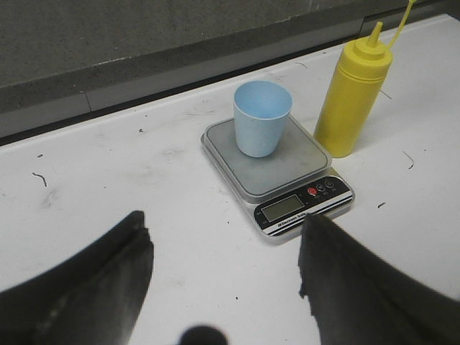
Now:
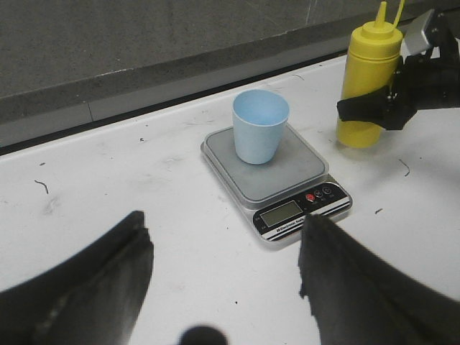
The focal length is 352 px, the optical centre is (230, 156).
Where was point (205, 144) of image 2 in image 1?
[205, 136]
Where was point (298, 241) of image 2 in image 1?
[299, 237]
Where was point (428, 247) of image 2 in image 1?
[431, 242]
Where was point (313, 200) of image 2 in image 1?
[315, 194]
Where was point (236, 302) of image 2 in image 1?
[236, 298]
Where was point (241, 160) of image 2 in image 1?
[243, 153]
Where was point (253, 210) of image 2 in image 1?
[254, 205]
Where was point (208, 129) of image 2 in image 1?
[208, 119]
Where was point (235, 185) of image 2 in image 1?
[236, 178]
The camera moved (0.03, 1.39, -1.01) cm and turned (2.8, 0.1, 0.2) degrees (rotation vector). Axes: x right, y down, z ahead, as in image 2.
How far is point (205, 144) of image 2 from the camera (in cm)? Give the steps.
Same point in image 1: (205, 136)
Lens distortion: small
Without the rotation = (205, 136) rotated by (-2.8, -0.1, -0.2) degrees = (204, 153)
Parallax in y = 153 − 144 = 9 px, too small to triangulate
Depth by eye ≈ 52.3 cm
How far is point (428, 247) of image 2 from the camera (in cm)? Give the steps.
Same point in image 1: (431, 242)
Lens distortion: small
Without the rotation = (431, 242) rotated by (-2.8, -0.1, -0.2) degrees = (433, 260)
Parallax in y = 260 − 247 = 13 px
Pixels from centre = 260 − 156 = 104 px
Depth = (focal length × move down − pixels from centre × move ahead) ÷ parallax = (352 × 1.39 − 104 × (-1.01)) ÷ 13 = (489.28 − (-105.04)) ÷ 13 = 594.32 ÷ 13 = 45.7 cm
